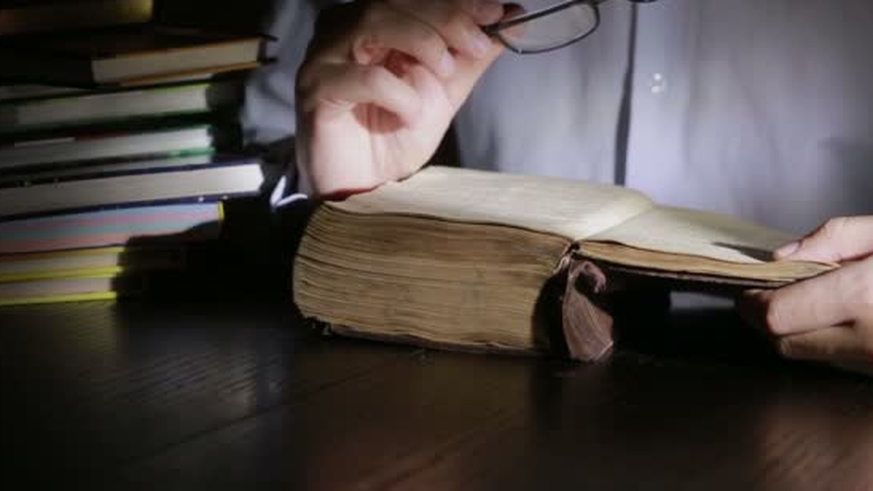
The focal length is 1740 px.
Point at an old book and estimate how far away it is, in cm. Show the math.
Pixel: (508, 259)
Edges: (293, 268), (829, 268)
Size in pixels = 829 - 293 = 536 px
Real size ≈ 27.0 cm
Depth = focal length · real size / size in pixels = 1740 · 27.0 / 536 = 87.6 cm
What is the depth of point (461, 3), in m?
0.985
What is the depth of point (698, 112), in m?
1.160
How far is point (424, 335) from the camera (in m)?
0.886
